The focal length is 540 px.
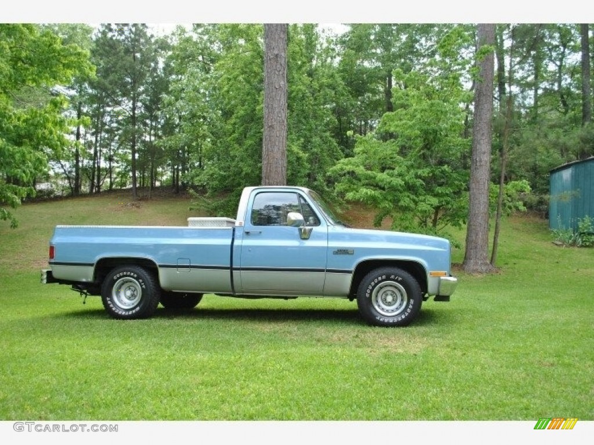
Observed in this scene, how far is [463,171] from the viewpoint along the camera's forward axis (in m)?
16.8

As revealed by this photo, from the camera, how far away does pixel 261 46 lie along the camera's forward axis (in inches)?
896

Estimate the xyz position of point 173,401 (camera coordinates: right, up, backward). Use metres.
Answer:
(-1.00, -1.46, -4.38)

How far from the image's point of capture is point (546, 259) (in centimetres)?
1903

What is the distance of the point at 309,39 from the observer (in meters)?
26.3

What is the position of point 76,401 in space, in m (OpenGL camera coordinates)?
(-1.80, -1.47, -4.40)

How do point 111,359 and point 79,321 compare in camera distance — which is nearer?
point 111,359

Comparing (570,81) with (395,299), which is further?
(570,81)

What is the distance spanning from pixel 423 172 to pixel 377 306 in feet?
28.7

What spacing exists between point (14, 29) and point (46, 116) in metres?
2.09

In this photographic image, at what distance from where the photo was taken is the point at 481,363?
17.9 ft

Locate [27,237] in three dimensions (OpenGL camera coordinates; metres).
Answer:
(-12.47, -0.68, -24.95)

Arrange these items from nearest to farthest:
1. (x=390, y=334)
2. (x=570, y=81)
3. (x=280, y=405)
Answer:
(x=280, y=405) < (x=390, y=334) < (x=570, y=81)

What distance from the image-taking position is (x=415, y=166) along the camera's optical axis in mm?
16000

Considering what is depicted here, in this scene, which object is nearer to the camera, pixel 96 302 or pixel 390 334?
pixel 390 334

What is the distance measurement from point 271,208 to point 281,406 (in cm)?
403

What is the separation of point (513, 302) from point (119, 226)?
23.9 ft

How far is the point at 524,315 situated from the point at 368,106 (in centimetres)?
3071

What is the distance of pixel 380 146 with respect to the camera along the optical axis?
16203 mm

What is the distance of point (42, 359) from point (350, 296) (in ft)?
13.9

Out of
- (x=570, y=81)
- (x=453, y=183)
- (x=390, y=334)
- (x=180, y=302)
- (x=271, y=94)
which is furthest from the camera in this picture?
(x=570, y=81)

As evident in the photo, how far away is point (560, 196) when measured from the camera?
2017 cm

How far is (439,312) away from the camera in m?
8.73
